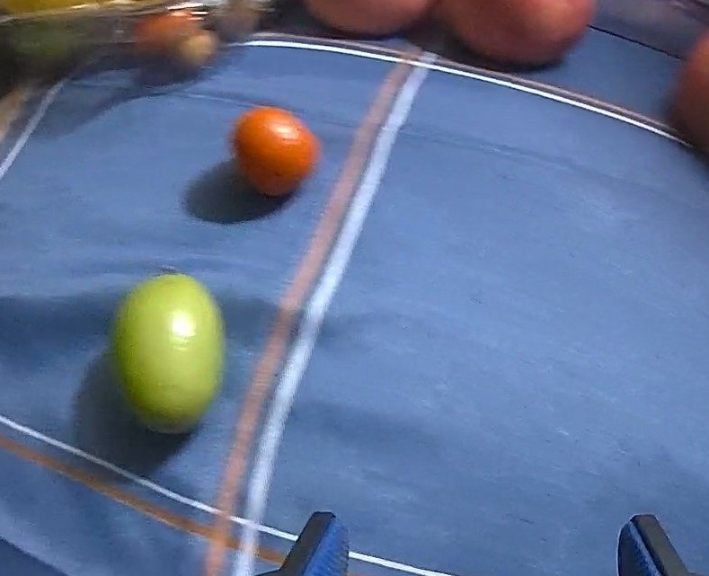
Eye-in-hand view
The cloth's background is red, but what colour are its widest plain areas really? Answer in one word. Blue
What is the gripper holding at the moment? The gripper isn't holding anything; its fingers are open and empty.
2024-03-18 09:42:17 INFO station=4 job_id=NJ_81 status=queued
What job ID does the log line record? The job ID is NJ_81.
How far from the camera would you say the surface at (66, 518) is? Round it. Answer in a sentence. Its depth is about 16 cm.
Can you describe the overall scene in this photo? A blue cloth with white and brownish-orange stripes is spread out, with rounded, fruit-like items resting on it. Larger reddish round items and some shiny clear packaging are partly visible along the top edge. Two gripper fingertips show at the bottom.
